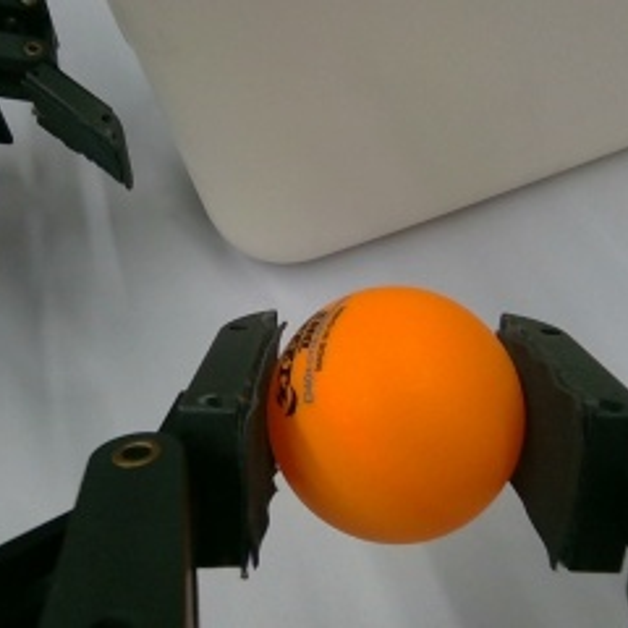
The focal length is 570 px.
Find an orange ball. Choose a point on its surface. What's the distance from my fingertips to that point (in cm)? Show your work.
Where the fingertips would meet: at (376, 347), depth ≈ 11.2 cm
Orange ball: at (396, 406), depth ≈ 6.4 cm
Forward = object depth - fingertip depth = 6.4 - 11.2 = -4.8 cm
Right of the fingertips ≈ -0.2 cm
Down from the fingertips ≈ 0.4 cm
Total distance = √(forward² + right² + down²) = √((-4.8)² + (-0.2)² + 0.4²) = 4.8 cm
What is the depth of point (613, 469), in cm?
6.5
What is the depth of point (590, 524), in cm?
6.7
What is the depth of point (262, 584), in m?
0.170
